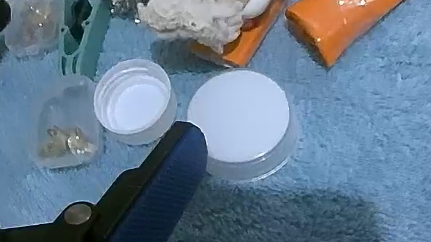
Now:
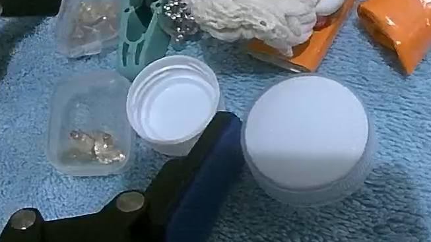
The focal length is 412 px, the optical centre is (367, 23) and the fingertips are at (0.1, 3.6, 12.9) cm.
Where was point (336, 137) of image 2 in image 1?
[263, 121]
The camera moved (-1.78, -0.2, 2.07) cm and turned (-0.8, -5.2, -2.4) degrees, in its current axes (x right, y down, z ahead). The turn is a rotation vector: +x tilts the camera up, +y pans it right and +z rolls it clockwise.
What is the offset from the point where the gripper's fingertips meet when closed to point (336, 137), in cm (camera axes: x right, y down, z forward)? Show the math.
Same point in image 1: (263, 121)
Lens distortion: too large to triangulate
Depth ≈ 9.9 cm
Right of the camera = (x - centre x) · depth / focal length = (336 - 367) · 9.9 / 412 = -0.7 cm
Down from the camera = (y - centre y) · depth / focal length = (137 - 23) · 9.9 / 412 = 2.7 cm
Offset = (right, down, depth) - fingertips = (-0.7, 2.7, 9.9) - (0.1, 3.6, 12.9) = (-0.8, -0.9, -3.0) cm
Would the fingertips close on that exact spot? maybe
